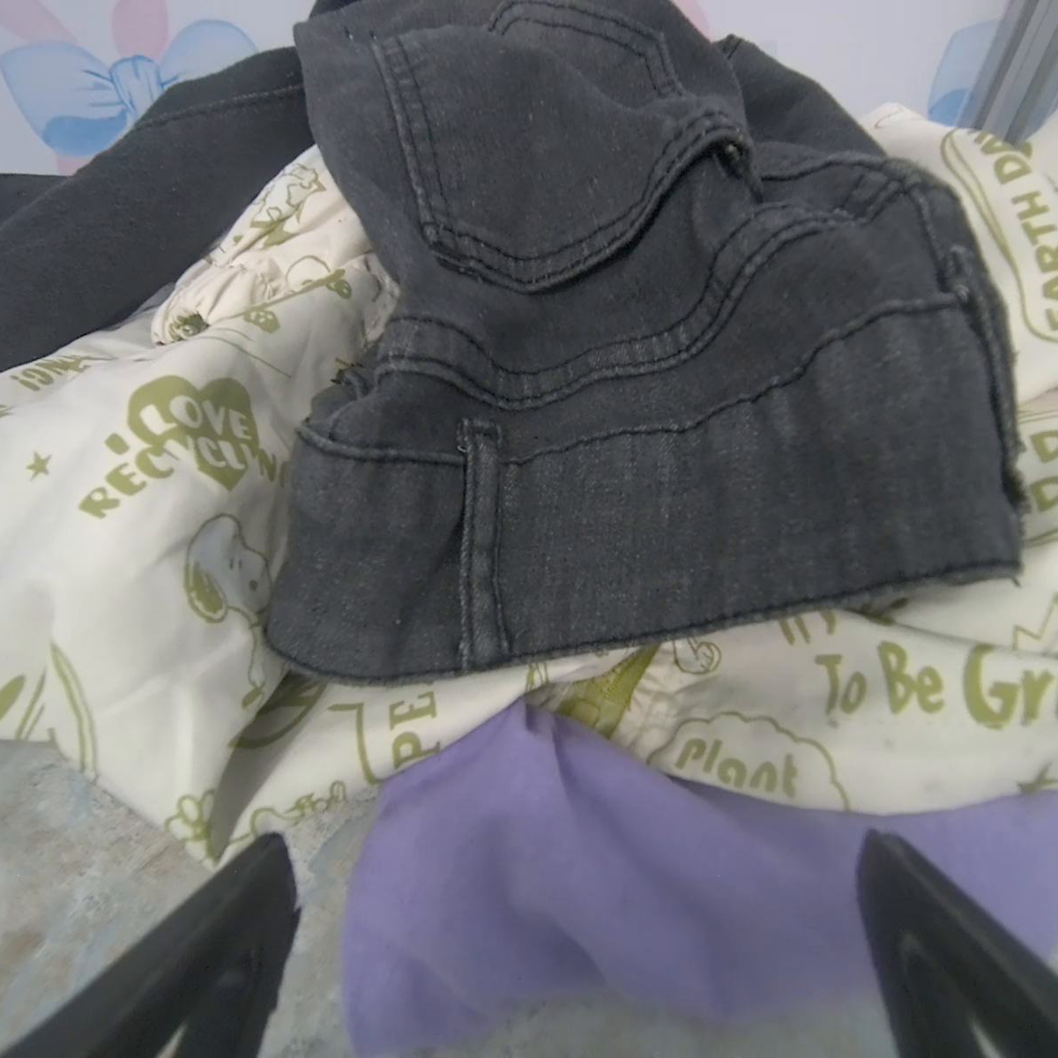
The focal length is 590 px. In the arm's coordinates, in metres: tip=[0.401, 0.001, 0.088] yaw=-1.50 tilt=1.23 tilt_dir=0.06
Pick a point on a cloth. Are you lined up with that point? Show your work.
Cloth: pixel (549, 872)
Where the gripper would land if it went straight down: (566, 931)
Gap right in the picture: about -0.004 m
Gap up in the picture: about 0.010 m
Picture right, in the arm's axes = (cos(yaw), sin(yaw)) = (cos(-1.50), sin(-1.50)) = (0.071, -0.997)
Picture up, in the arm's axes = (-sin(yaw), cos(yaw)) = (0.997, 0.071)
Move = gap right * picture right + gap up * picture up = -0.004 * (0.071, -0.997) + 0.010 * (0.997, 0.071) = (0.010, 0.005) m
Goal = tip + move = (0.401, 0.001) + (0.010, 0.005) = (0.411, 0.006) m
Length of the move = sqrt(0.010^2 + 0.005^2) = 0.011 m
Lined up (within 0.02 m)? 0.011 < 0.02, so yes
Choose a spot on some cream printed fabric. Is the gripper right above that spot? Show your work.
Cream printed fabric: pixel (44, 607)
Where the gripper would land if it went straight down: (566, 931)
Gap right in the picture: about -0.110 m
Gap up in the picture: about 0.046 m
Picture right, in the arm's axes = (cos(yaw), sin(yaw)) = (cos(-1.50), sin(-1.50)) = (0.071, -0.997)
Picture up, in the arm's axes = (-sin(yaw), cos(yaw)) = (0.997, 0.071)
Move = gap right * picture right + gap up * picture up = -0.110 * (0.071, -0.997) + 0.046 * (0.997, 0.071) = (0.038, 0.113) m
Goal = tip + move = (0.401, 0.001) + (0.038, 0.113) = (0.439, 0.114) m
Length of the move = sqrt(0.038^2 + 0.113^2) = 0.119 m
Lined up (within 0.02 m)? 0.119 >= 0.02, so no
